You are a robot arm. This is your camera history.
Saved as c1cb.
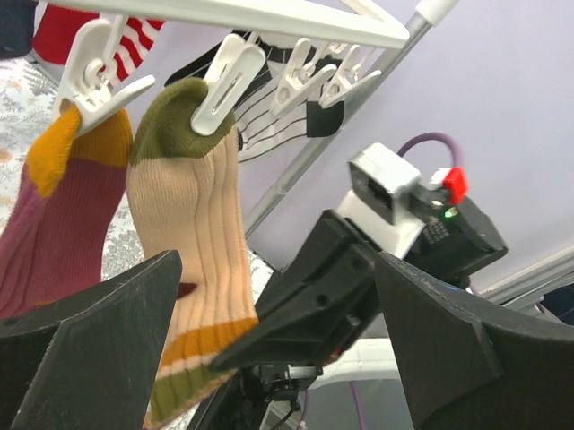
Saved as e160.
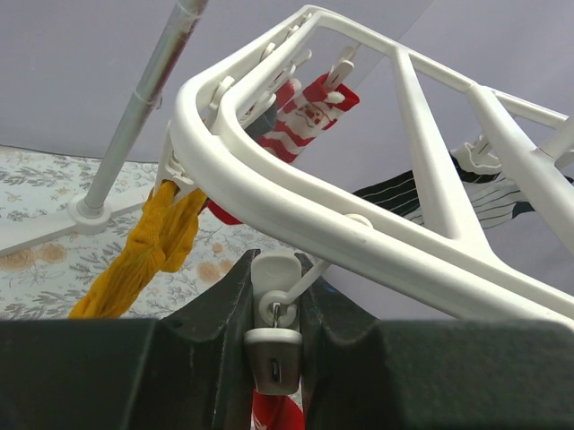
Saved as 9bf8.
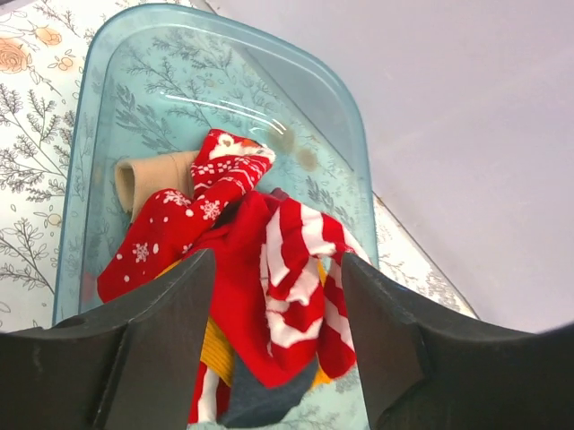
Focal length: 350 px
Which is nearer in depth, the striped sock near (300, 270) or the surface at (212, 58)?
striped sock near (300, 270)
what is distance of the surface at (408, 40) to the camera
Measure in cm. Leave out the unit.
32.5
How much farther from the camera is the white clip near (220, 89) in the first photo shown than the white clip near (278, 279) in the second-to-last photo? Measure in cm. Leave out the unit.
6.7
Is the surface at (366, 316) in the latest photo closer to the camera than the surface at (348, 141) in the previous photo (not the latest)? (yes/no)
yes
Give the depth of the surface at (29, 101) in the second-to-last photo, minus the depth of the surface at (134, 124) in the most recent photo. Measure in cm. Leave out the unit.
16.8
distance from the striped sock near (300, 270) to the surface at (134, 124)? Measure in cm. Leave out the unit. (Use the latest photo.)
21.3
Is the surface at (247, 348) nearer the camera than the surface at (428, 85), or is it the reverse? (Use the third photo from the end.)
surface at (247, 348)
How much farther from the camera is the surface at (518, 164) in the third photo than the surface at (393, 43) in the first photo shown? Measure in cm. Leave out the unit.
6.9
